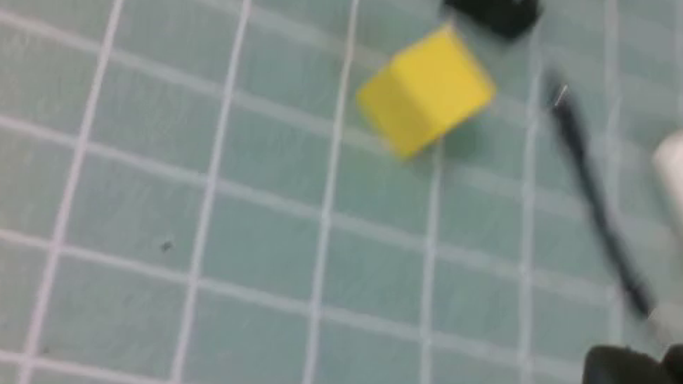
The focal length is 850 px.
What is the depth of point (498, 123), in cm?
41.0
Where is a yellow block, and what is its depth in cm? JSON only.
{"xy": [423, 92], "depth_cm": 34.7}
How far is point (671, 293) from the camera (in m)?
0.422
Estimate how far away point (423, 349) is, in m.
0.355
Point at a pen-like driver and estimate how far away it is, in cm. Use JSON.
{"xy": [593, 211], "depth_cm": 41.7}
